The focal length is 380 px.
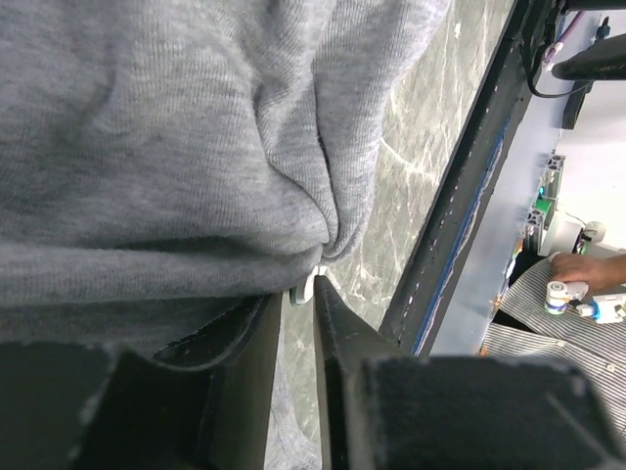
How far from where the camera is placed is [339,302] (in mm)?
112

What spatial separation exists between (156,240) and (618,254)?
113.3cm

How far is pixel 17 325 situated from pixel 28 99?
0.049m

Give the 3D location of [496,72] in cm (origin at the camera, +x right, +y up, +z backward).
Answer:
(16.0, 14.2, -32.8)

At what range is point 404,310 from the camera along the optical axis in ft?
1.012

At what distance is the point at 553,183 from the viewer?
2.632 ft

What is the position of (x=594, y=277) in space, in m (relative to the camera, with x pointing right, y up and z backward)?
(0.615, -0.087, -0.824)

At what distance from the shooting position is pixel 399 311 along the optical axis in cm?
30.5

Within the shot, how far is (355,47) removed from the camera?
0.104 m

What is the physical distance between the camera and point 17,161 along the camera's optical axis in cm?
7.4

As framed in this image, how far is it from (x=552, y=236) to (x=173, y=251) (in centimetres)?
107.1

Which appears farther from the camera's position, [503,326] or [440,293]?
[503,326]

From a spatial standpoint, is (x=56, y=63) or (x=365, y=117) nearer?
(x=56, y=63)

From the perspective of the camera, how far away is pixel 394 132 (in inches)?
8.05

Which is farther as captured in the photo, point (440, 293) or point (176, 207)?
point (440, 293)

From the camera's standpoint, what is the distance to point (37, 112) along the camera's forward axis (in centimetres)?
7.4

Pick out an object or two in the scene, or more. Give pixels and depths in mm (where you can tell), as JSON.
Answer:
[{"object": "garment", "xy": [148, 147], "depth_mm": 84}, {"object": "brooch", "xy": [305, 286]}]

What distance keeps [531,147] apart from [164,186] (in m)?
0.580
